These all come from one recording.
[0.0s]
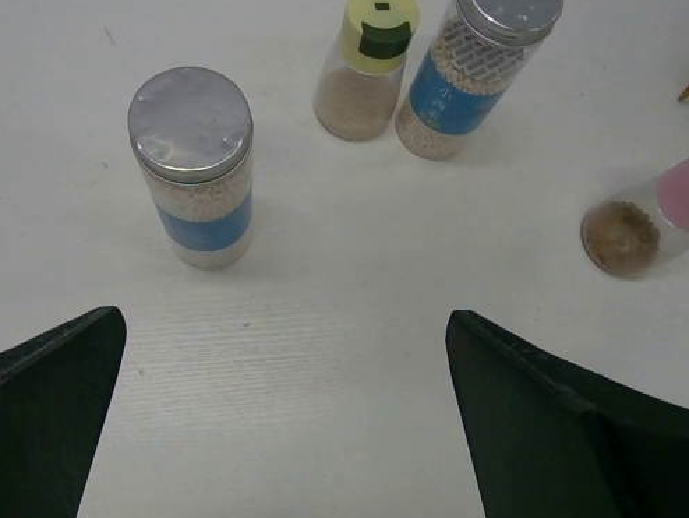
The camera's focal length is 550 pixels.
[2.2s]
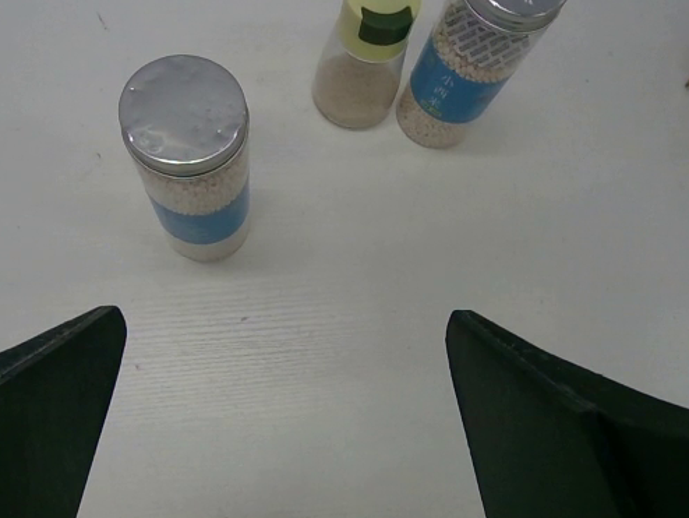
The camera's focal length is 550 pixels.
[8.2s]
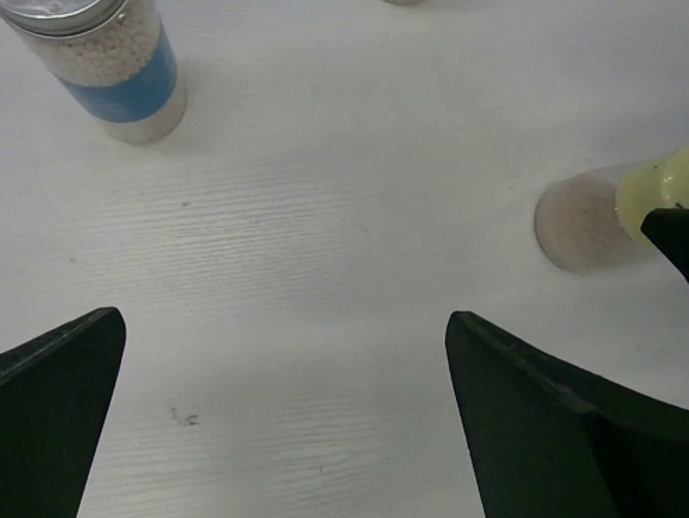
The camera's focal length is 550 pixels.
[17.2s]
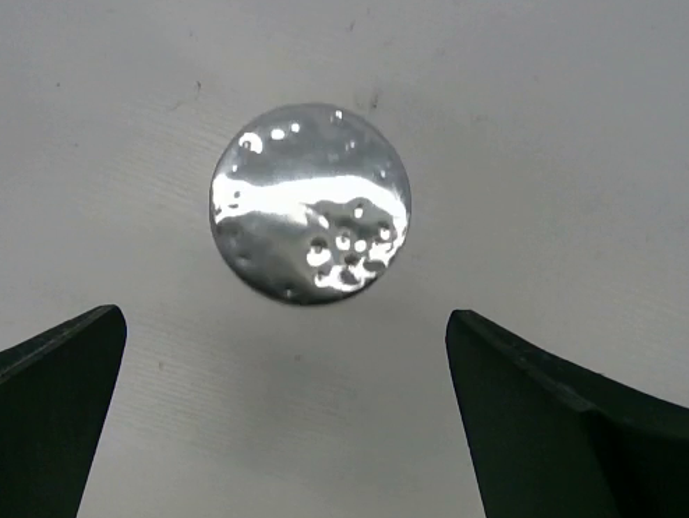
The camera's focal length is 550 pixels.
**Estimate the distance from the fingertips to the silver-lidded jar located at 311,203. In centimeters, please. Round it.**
3

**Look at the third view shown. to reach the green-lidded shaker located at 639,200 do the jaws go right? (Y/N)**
Y

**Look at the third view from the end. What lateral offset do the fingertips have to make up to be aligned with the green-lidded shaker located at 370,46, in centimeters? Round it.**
right 4

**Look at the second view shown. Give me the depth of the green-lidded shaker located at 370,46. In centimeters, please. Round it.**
33

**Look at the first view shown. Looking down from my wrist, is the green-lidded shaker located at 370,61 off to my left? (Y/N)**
N

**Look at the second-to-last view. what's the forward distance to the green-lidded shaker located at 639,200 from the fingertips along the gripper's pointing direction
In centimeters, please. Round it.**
11

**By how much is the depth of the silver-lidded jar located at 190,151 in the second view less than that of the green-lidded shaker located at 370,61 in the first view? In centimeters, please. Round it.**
11

